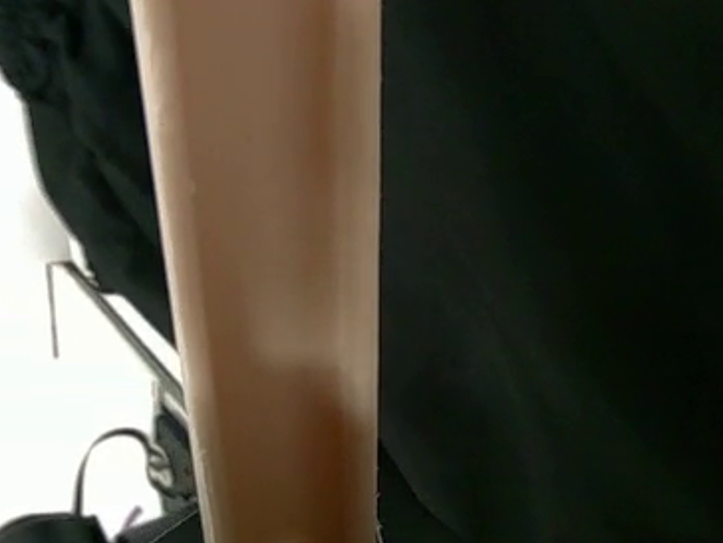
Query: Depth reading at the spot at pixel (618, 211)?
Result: 16.3 centimetres
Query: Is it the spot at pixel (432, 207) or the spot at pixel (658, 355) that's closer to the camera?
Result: The spot at pixel (658, 355)
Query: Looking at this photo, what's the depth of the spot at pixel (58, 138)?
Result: 28.1 centimetres
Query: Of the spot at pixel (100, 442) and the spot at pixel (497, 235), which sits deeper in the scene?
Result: The spot at pixel (100, 442)
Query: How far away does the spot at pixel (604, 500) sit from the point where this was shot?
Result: 18.0 centimetres
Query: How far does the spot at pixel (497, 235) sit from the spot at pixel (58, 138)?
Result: 17.2 centimetres
